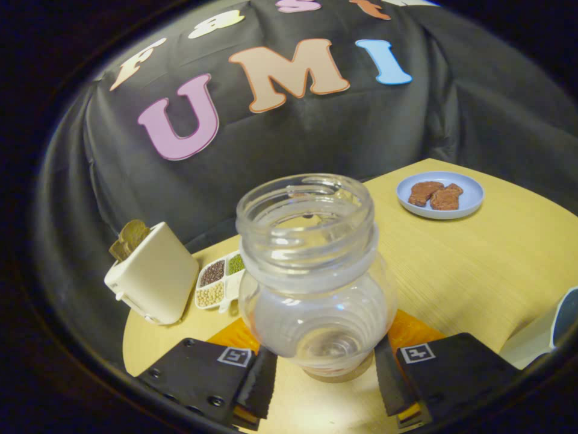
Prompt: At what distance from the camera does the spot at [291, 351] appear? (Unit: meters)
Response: 0.073 meters

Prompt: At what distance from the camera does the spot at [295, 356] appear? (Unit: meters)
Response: 0.073 meters

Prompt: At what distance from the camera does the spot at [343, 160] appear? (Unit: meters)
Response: 0.609 meters

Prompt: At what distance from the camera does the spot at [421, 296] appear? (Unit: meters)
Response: 0.178 meters

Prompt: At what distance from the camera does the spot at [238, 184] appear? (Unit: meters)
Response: 0.595 meters

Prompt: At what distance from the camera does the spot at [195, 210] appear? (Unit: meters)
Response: 0.604 meters

